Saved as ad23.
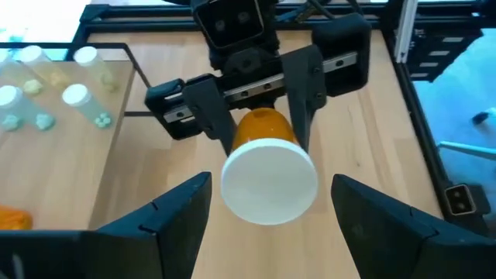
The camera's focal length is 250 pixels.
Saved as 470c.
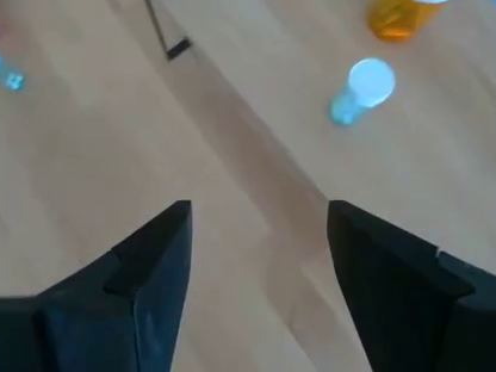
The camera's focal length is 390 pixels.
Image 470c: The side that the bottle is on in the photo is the right.
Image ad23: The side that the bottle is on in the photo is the left.
